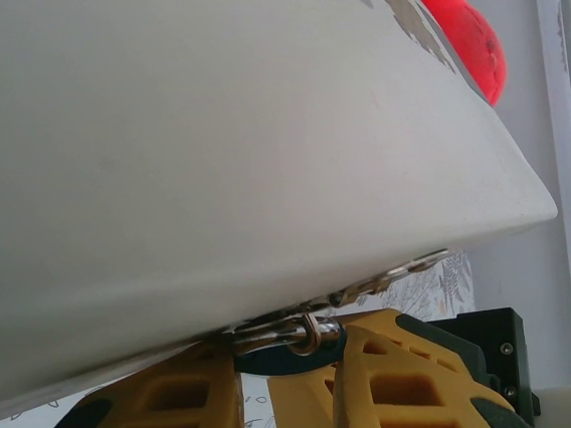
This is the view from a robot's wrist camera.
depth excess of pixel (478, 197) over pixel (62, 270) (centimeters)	5.9
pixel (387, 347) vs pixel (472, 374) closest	pixel (387, 347)
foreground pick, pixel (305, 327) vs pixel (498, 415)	pixel (498, 415)
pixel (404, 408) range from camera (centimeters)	6.1
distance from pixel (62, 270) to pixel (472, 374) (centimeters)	13.6
